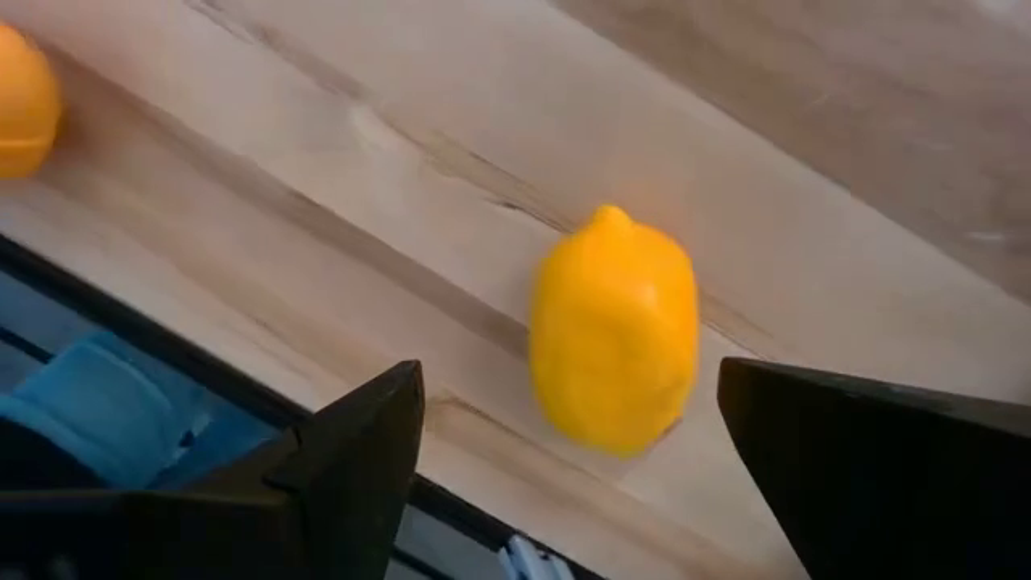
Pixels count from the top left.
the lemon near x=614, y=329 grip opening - 4 centimetres.
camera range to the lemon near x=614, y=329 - 13 centimetres.
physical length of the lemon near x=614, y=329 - 7 centimetres.
